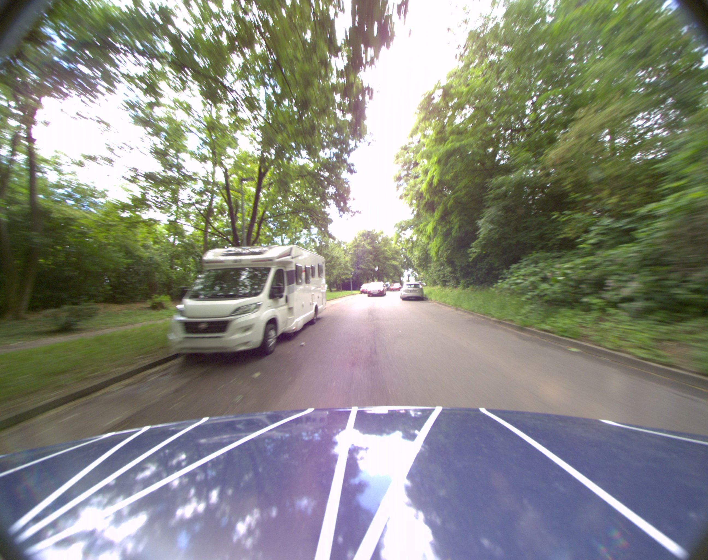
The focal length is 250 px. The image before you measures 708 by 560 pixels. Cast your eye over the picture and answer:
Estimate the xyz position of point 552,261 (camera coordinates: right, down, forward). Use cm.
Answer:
(663, -71, 837)

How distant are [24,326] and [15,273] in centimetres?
236

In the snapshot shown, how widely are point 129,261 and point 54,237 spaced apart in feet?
11.6

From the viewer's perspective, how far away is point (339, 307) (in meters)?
17.3

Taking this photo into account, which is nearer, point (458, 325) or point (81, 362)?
point (81, 362)

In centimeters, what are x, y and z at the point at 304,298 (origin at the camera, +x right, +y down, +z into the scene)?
(-167, 51, 820)

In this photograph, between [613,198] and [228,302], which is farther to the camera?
[613,198]

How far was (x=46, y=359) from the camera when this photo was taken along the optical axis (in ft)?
19.2

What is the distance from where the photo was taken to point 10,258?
10.4 m

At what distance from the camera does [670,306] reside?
4.83 meters

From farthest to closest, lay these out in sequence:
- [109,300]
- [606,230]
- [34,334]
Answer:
[109,300] > [34,334] > [606,230]

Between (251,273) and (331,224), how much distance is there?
9.34 metres

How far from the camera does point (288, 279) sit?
6.81 m

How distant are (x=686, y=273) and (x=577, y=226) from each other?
308 cm

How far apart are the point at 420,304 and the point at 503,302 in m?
7.07

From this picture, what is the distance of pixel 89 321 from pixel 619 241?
19.9 meters

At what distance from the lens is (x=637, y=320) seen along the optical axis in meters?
5.19

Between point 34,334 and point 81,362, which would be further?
point 34,334

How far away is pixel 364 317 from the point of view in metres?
11.3

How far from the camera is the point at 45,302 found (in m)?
12.4

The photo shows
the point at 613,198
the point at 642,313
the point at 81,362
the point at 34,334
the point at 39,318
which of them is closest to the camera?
the point at 642,313

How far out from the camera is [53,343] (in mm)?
8694

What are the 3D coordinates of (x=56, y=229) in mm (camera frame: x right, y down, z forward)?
(-14758, -2655, 12273)
